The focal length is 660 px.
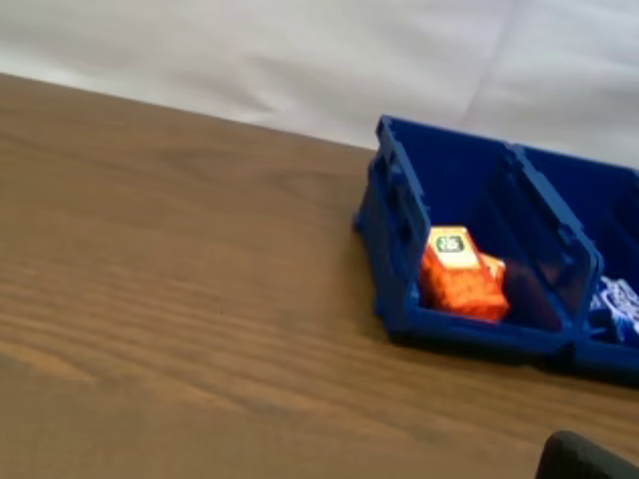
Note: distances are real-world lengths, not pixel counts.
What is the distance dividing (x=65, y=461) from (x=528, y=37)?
1.627 ft

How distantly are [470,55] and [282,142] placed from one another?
17.6cm

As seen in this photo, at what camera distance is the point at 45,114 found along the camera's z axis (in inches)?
20.74

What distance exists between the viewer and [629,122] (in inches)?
24.92

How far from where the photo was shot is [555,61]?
59.4 centimetres

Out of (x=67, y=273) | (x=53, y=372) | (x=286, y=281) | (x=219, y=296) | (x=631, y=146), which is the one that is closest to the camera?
(x=53, y=372)

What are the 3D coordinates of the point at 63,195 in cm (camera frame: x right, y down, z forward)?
(-17.8, -3.1, 43.3)

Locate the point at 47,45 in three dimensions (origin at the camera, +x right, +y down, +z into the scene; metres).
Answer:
(-0.246, -0.177, 0.560)

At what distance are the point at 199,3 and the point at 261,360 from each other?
0.338 meters

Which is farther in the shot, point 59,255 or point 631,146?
point 631,146

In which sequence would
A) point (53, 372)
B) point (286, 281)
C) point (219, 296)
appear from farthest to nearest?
point (286, 281)
point (219, 296)
point (53, 372)

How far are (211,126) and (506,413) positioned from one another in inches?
13.78

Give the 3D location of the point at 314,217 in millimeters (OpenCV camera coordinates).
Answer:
(-6, -17, 503)

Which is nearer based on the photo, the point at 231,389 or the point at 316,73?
the point at 231,389

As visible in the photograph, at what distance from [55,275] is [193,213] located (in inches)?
4.86

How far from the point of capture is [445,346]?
413 millimetres

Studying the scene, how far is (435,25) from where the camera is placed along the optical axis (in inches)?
22.39

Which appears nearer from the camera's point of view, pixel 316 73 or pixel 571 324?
pixel 571 324

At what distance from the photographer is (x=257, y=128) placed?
0.610 meters

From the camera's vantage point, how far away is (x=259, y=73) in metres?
0.585

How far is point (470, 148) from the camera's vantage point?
49.2 cm

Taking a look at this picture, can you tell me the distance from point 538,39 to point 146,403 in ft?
1.487

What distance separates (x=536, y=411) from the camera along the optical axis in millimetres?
389
